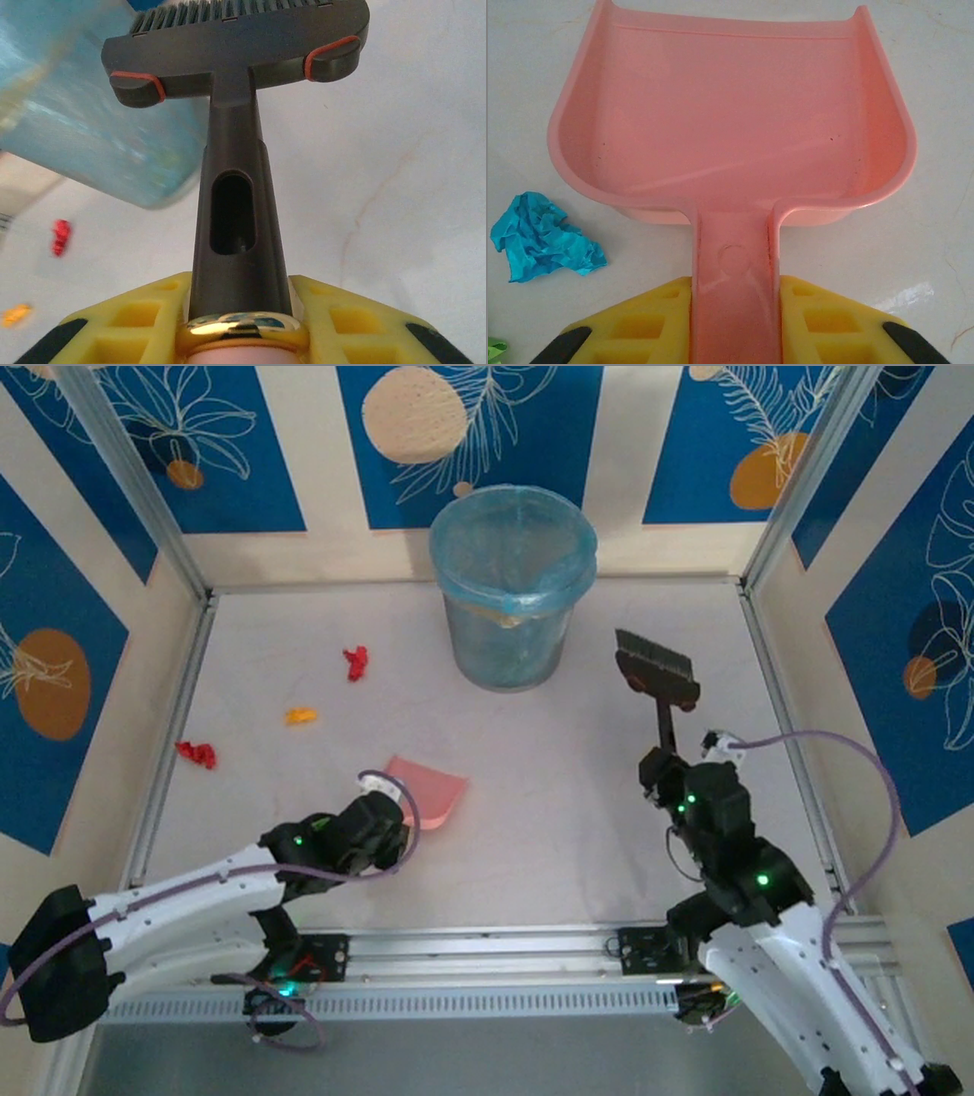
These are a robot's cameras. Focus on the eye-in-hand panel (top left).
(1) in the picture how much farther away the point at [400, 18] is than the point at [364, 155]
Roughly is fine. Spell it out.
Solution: six centimetres
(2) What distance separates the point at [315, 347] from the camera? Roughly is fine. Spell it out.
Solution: six centimetres
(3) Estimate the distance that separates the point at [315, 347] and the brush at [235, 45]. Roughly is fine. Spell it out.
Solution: thirteen centimetres
